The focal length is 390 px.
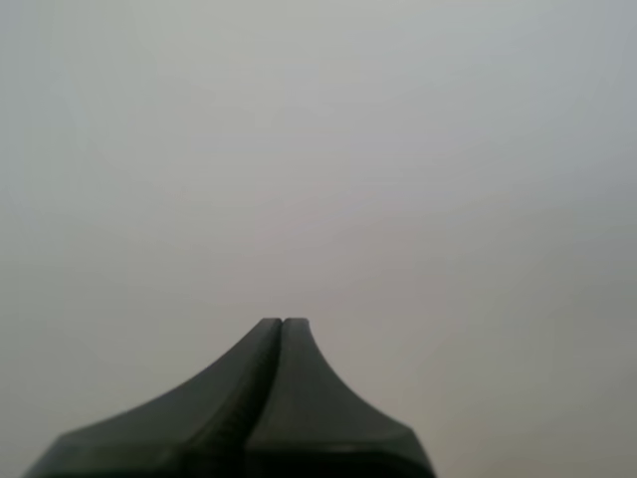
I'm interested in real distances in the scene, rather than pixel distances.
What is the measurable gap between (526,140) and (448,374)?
237 millimetres

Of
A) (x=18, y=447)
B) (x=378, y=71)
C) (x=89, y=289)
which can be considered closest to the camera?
(x=378, y=71)

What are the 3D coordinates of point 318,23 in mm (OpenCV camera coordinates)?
(-5, -164, 294)

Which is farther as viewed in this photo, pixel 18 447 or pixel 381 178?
pixel 18 447

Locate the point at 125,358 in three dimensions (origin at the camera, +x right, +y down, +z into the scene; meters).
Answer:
(-0.198, 0.120, 0.380)

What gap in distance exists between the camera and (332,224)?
13.43 inches

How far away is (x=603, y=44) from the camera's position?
303 mm

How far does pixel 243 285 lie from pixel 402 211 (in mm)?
159

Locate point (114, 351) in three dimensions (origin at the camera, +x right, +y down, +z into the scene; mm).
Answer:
(-207, 111, 378)

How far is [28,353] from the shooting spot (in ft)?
1.23

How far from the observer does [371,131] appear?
0.32 m

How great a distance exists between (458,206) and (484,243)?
0.04m

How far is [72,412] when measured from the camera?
39.9 centimetres

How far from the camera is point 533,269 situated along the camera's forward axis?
360 millimetres

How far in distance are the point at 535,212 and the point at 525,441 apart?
26.3 centimetres

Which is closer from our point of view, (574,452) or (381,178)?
(381,178)

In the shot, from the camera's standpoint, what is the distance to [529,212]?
13.50 inches

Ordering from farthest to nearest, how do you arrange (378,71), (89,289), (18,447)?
(18,447) → (89,289) → (378,71)

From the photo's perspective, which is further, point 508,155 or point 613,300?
point 613,300

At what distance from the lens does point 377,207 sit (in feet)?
1.11

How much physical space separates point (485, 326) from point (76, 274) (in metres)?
0.39

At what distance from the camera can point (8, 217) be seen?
0.33m

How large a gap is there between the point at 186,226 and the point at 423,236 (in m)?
0.21
